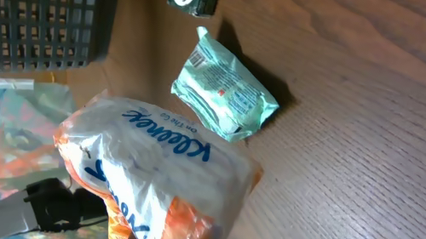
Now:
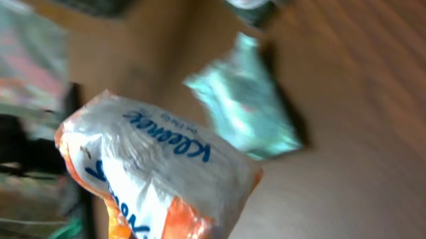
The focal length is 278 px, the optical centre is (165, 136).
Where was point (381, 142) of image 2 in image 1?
[350, 70]
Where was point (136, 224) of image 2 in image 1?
moved
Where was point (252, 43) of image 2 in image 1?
[205, 31]
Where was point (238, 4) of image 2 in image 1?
[181, 2]
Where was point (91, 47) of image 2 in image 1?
[92, 91]
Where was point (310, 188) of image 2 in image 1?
[308, 140]
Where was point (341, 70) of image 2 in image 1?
[289, 18]
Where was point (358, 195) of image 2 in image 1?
[351, 129]
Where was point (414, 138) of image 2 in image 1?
[377, 53]
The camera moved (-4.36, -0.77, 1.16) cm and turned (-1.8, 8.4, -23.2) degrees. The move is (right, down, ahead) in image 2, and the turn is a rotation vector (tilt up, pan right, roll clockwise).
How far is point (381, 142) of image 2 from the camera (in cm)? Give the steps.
Match in image 1: (350, 70)
Lens distortion: small
Corrected for the turn = (350, 70) rotated by (1.8, -8.4, 23.2) degrees = (309, 131)
Parallax in x = 309 - 381 = -72 px
Pixels from centre = 309 - 165 = 144 px
Depth = (focal length * move right - pixels from centre * move ahead) / parallax = (278 * (-4.36) - 144 * 1.16) / (-72) = (-1212.08 - 167.04) / (-72) = -1379.12 / (-72) = 19.2 cm
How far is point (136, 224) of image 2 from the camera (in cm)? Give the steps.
Match in image 1: it moved, so can't triangulate
Depth ≈ 7.2 cm
